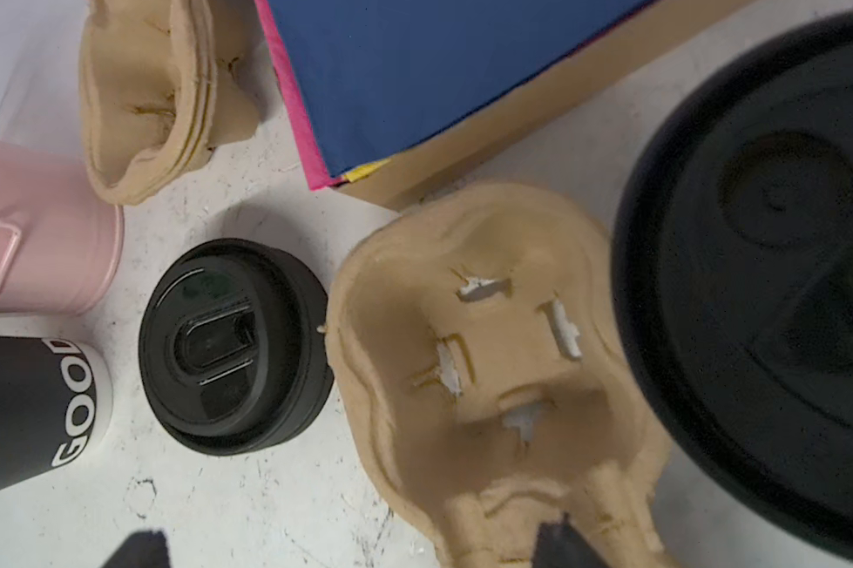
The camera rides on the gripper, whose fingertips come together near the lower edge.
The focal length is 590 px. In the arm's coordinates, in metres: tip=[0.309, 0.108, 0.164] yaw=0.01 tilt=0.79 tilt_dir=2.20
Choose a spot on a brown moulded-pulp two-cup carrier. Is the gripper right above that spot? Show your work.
Brown moulded-pulp two-cup carrier: at (508, 436)
Where the gripper would land: (539, 433)
Error right in the image: about -0.013 m
Error up in the image: about -0.003 m
Image right, in the arm's axes = (cos(yaw), sin(yaw)) = (cos(0.01), sin(0.01)) = (1.000, 0.010)
Image up, in the arm's axes = (-sin(yaw), cos(yaw)) = (-0.010, 1.000)
Move = error right * image right + error up * image up = -0.013 * (1.000, 0.010) + (-0.003) * (-0.010, 1.000) = (-0.013, -0.003) m
Goal = tip + move = (0.309, 0.108) + (-0.013, -0.003) = (0.296, 0.105) m
Distance to move = sqrt((-0.013)^2 + (-0.003)^2) = 0.013 m
Lined up (within 0.02 m)? 0.013 < 0.02, so yes
